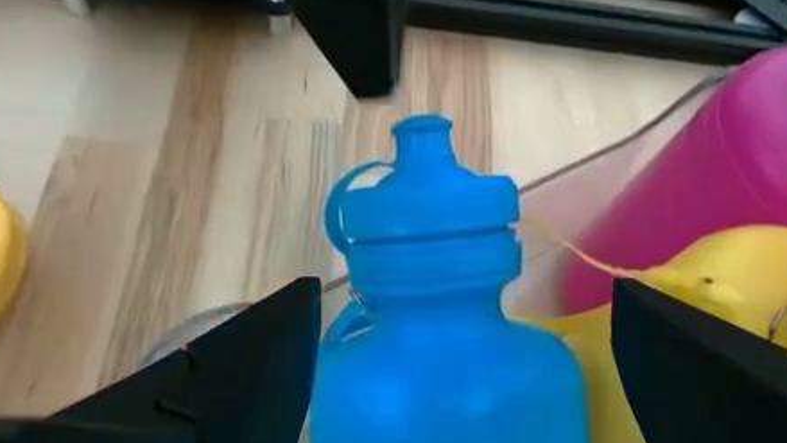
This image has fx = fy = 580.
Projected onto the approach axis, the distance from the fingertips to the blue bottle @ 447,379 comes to 0.8 centimetres.
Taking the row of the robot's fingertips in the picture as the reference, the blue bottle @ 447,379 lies below it.
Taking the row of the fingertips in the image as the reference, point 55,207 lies above it.
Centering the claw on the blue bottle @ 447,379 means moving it 0.3 centimetres to the left and 2.4 centimetres down.
